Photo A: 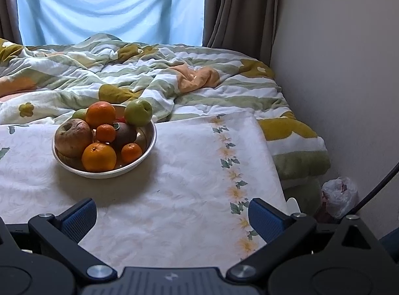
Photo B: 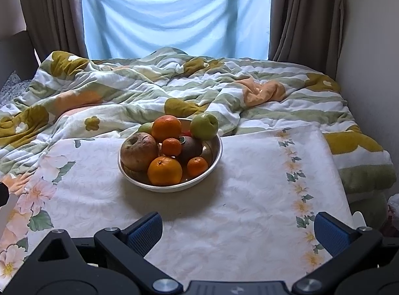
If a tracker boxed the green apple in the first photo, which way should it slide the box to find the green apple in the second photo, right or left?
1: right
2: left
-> 1
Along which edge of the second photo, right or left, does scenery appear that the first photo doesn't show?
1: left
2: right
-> 1
